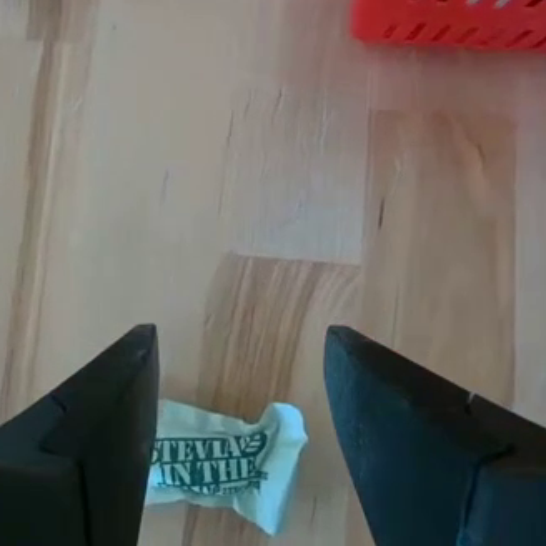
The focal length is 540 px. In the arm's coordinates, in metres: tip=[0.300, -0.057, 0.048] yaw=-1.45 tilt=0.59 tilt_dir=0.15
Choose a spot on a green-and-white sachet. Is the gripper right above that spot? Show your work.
Green-and-white sachet: at (222, 460)
Spot straight below the gripper: (234, 360)
Error right in the picture ≈ -0.004 m
Error up in the picture ≈ -0.026 m
Picture right, in the arm's axes = (cos(yaw), sin(yaw)) = (cos(-1.45), sin(-1.45)) = (0.121, -0.993)
Picture up, in the arm's axes = (-sin(yaw), cos(yaw)) = (0.993, 0.121)
Move = error right * picture right + error up * picture up = -0.004 * (0.121, -0.993) + (-0.026) * (0.993, 0.121) = (-0.026, 0.001) m
New position = tip + move = (0.300, -0.057) + (-0.026, 0.001) = (0.274, -0.056) m
Distance to move = sqrt((-0.026)^2 + 0.001^2) = 0.026 m
Lined up (within 0.02 m)? 0.026 >= 0.02, so no
